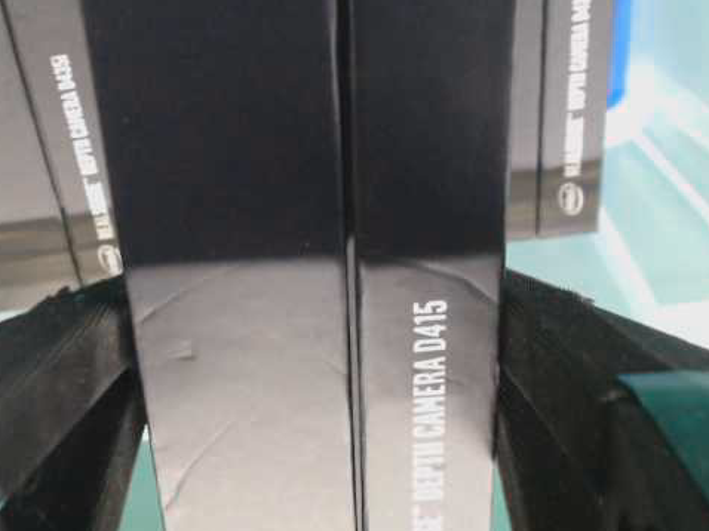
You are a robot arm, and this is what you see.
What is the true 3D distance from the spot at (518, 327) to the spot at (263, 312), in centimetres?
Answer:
3.5 cm
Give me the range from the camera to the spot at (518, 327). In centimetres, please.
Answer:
13.3 cm
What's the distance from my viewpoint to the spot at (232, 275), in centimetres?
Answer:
12.7 cm
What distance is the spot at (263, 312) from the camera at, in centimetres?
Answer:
13.0 cm
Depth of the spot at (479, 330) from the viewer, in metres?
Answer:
0.134 m
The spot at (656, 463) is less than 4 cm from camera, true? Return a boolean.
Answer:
false
